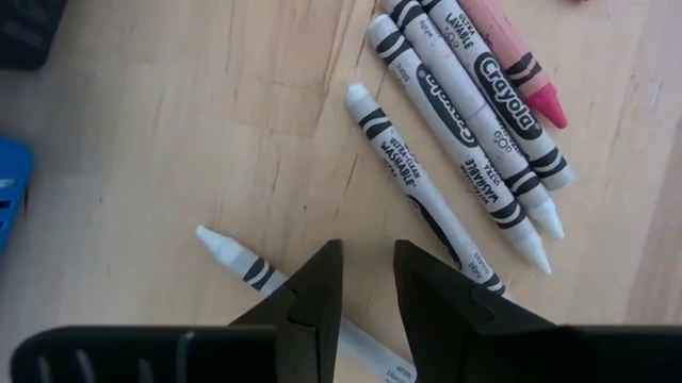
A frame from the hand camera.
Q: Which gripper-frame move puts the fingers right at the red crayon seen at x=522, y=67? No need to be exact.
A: right 42mm, up 55mm, forward 9mm
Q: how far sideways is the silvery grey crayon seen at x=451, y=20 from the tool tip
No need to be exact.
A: right 21mm
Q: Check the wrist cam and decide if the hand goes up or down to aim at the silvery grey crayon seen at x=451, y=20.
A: up
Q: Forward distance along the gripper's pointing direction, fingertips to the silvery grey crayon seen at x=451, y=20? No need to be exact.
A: about 13mm
